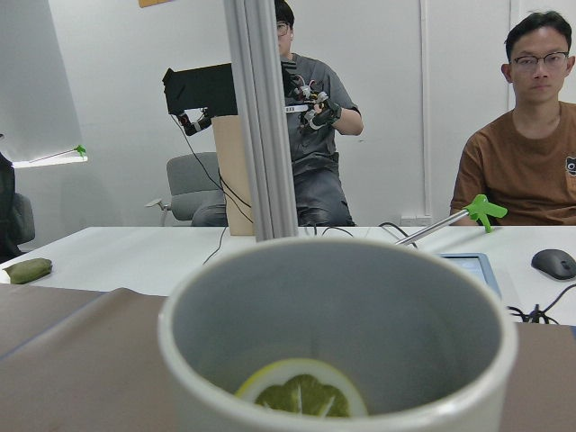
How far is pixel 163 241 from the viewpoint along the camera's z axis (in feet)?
4.721

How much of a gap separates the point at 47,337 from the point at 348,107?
137.4 cm

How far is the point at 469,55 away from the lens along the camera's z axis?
216.1 centimetres

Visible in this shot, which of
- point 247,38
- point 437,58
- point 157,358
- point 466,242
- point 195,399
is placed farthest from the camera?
point 437,58

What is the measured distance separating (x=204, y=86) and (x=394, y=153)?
1444 millimetres

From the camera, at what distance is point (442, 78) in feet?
7.325

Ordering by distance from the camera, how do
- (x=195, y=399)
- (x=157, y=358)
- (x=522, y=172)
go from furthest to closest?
(x=522, y=172) > (x=157, y=358) > (x=195, y=399)

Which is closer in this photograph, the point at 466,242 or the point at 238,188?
the point at 466,242

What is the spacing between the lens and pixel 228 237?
140.3cm

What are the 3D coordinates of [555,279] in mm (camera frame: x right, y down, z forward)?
(557, 136, 868)

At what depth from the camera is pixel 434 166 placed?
238.7cm

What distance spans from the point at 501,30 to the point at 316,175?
1307 mm

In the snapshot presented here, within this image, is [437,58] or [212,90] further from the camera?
[437,58]

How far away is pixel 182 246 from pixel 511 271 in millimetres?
958

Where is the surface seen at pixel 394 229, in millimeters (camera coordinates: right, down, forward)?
(322, 47, 1268)

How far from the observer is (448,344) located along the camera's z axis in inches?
6.21

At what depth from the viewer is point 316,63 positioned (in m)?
1.689

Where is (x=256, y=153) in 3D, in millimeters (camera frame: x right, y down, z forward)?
(-47, -87, 595)

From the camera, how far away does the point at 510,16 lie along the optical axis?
6.738 feet

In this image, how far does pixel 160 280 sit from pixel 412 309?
1042 mm

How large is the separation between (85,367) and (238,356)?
1.694 feet

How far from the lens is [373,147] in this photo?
96.45 inches

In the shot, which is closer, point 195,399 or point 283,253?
point 195,399
